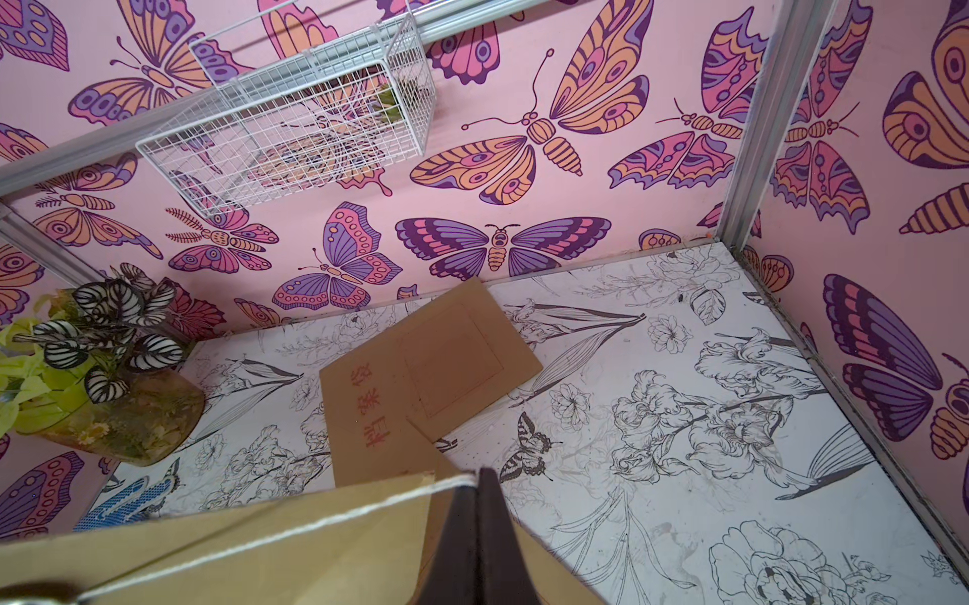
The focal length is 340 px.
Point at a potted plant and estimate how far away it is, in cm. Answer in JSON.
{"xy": [92, 389], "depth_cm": 45.5}
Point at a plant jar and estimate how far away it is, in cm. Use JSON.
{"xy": [132, 429], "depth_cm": 55.8}
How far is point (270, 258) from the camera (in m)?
0.66
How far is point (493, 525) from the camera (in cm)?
7.3
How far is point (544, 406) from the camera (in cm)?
48.1
